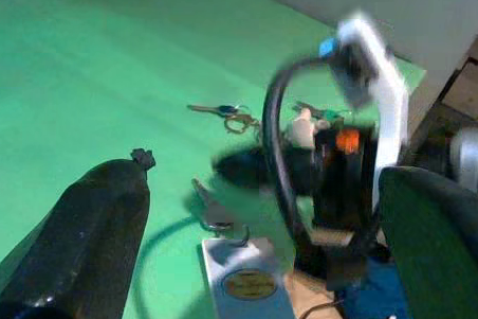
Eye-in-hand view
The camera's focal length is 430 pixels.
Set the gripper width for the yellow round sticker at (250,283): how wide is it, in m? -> 0.018 meters
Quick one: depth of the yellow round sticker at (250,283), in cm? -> 26.9 centimeters
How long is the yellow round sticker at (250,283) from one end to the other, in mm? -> 34 millimeters
